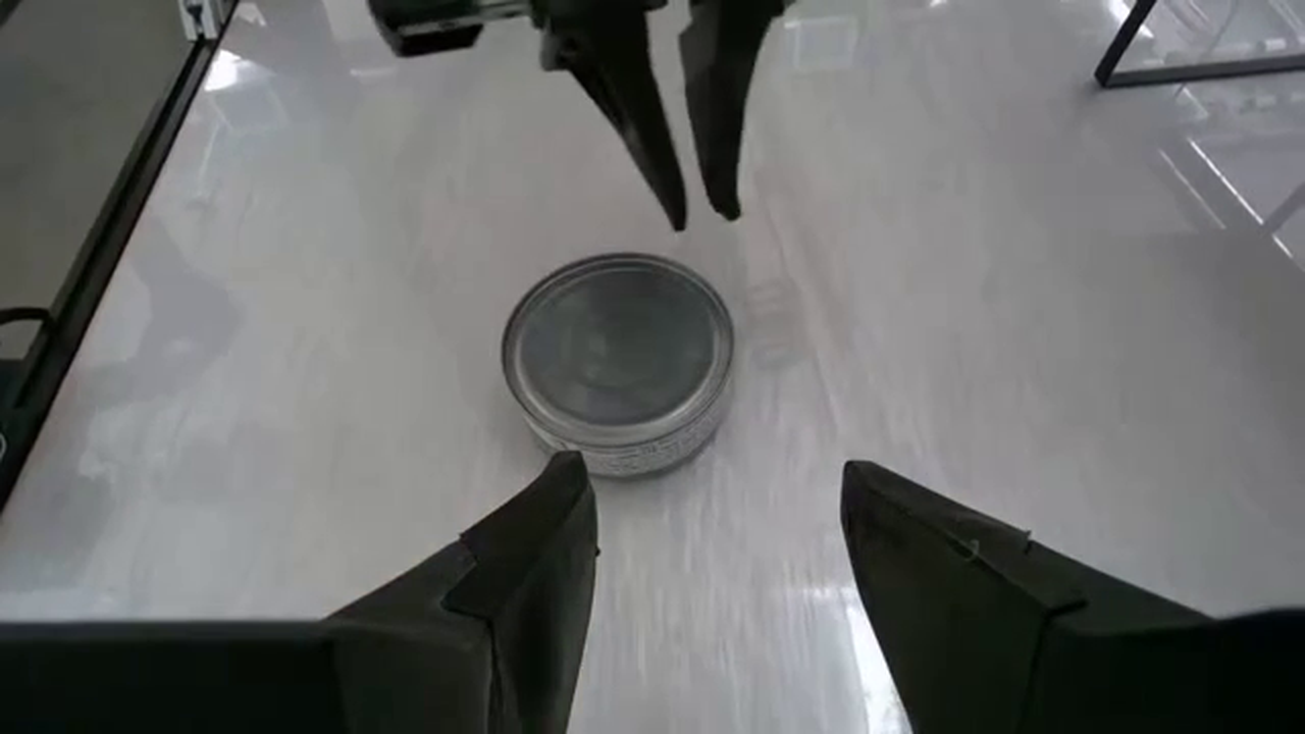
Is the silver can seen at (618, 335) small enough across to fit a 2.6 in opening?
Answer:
No
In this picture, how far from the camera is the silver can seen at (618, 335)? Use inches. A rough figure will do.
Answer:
10 in
